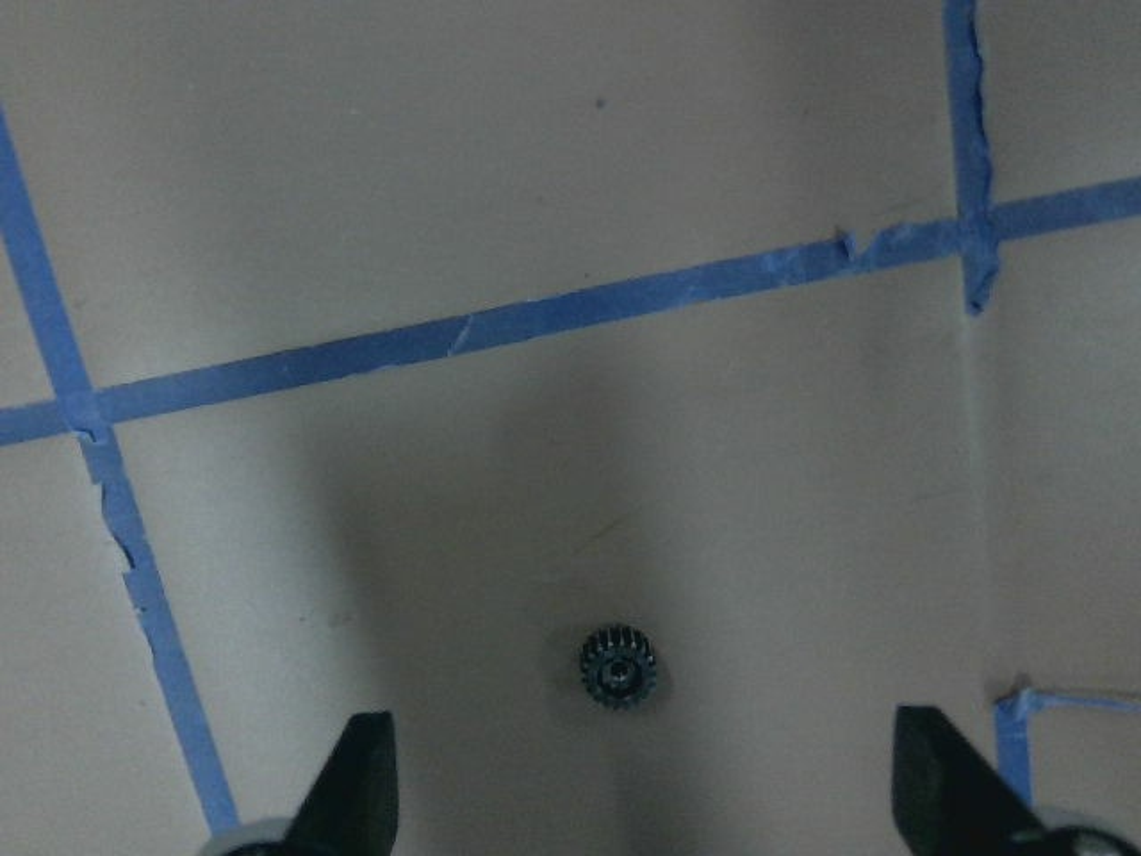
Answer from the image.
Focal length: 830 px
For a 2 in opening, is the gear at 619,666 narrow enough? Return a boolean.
True
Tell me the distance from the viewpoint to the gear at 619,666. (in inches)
About 9.5 in
